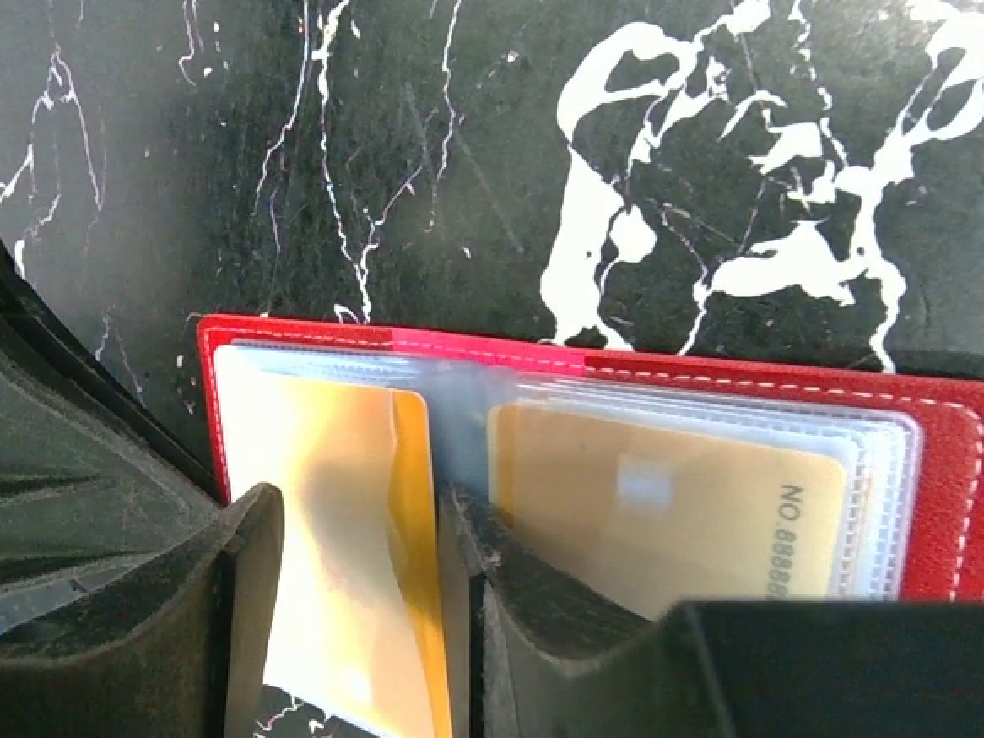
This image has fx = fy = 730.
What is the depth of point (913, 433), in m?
0.102
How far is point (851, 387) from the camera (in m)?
0.106
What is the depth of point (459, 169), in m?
0.132
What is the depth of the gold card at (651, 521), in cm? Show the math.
Actual span ≈ 5.7 cm
Edge pixels: (494, 496), (834, 552)
Span in pixels = √((834 − 494)² + (552 − 496)²) = 345 px
Depth = focal length × actual span ÷ span in pixels = 730 × 5.7 ÷ 345 = 12.1 cm
